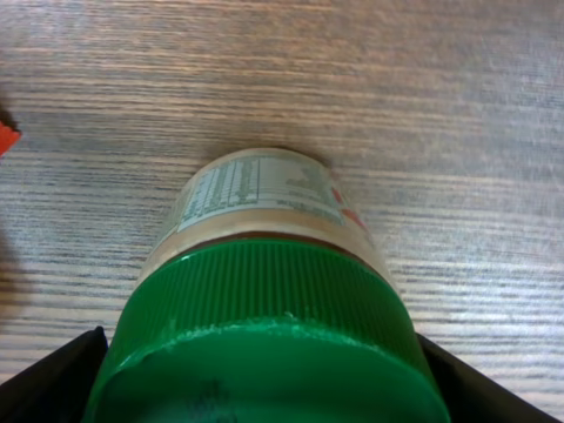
How much more distant from the viewpoint is the point at <455, 342> than the point at <523, 29>?
(A) 1.1 inches (B) 0.5 inches (C) 4.7 inches (D) 2.2 inches
Answer: D
Given the point at <106, 237> and the point at <205, 44>, return the one farther from the camera.
(A) the point at <205, 44> (B) the point at <106, 237>
Answer: B
Does the point at <396, 51> lie beyond 11 inches of the camera?
(A) No (B) Yes
Answer: A
Camera-to-point at <246, 48> range?
(A) 4.5 inches (B) 1.2 inches (C) 0.6 inches (D) 2.3 inches
Answer: A
How far into the scene is the point at <526, 54>, counting from the camera?
(A) 2.3 inches (B) 4.7 inches
Answer: B
how far between the point at <455, 342> and the point at <523, 29>
(A) 9.6 inches (B) 18.8 inches (C) 4.9 inches (D) 2.5 inches
Answer: C
Length of the straight line joining the point at <205, 44> and the point at <526, 54>?
(A) 3.8 inches (B) 5.5 inches
Answer: A
